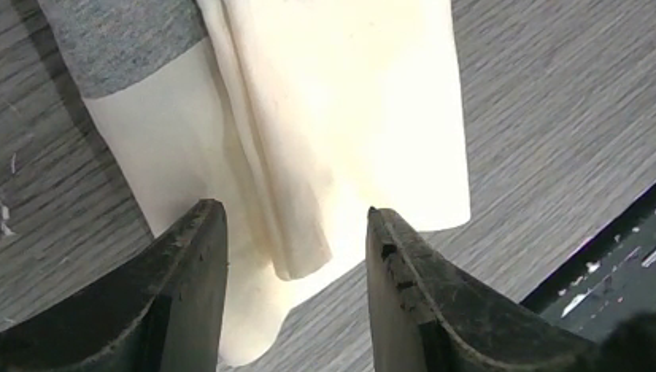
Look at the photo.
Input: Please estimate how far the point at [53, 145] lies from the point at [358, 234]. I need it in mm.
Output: Approximately 74 millimetres.
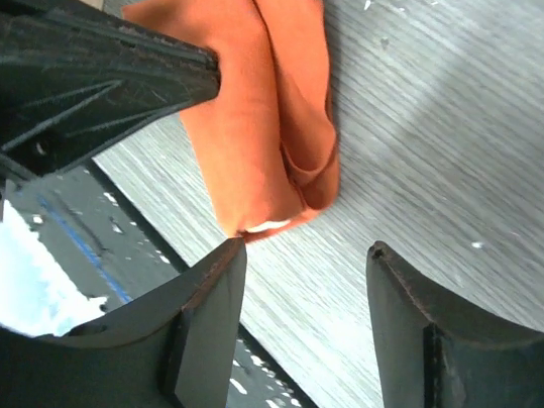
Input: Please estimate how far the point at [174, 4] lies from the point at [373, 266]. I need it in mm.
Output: Approximately 130 millimetres.
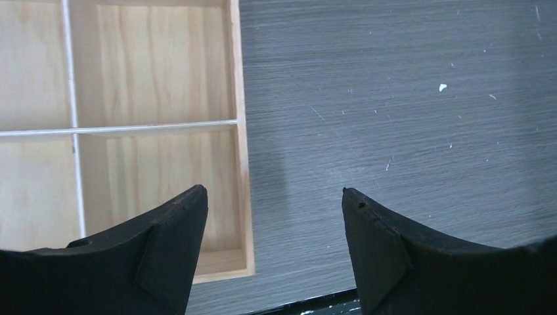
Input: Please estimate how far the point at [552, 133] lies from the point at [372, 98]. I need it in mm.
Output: Approximately 234 millimetres.
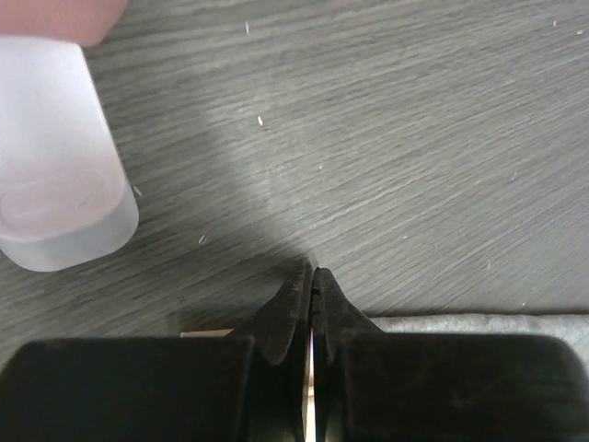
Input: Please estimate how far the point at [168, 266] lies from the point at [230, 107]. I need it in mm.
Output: Approximately 54 millimetres.
